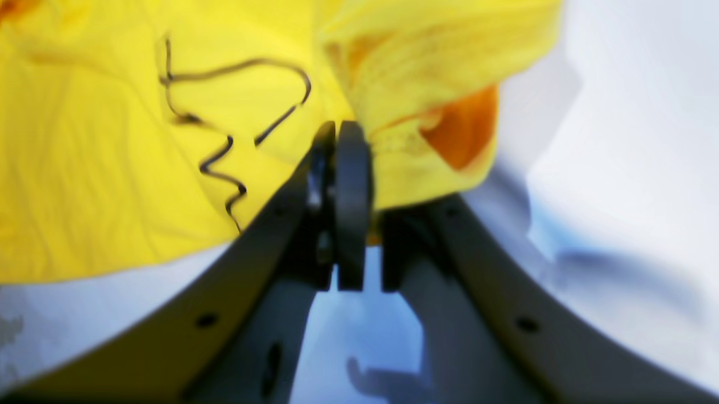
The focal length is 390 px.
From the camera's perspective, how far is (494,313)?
59mm

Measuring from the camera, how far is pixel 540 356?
0.052 meters

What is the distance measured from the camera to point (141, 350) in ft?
0.176

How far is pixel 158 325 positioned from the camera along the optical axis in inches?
2.30

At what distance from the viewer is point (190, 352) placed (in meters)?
0.053

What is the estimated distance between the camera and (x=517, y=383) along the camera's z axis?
5.2 cm

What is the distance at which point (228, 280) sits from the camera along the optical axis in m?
0.067

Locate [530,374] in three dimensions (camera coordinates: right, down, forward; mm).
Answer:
(22, 22, 49)

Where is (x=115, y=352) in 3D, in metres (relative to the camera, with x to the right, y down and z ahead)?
(-0.033, 0.020, 0.053)

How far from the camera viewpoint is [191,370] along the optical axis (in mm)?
50

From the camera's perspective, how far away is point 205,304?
0.204ft

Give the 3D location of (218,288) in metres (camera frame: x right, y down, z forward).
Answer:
(-0.023, 0.014, 0.066)
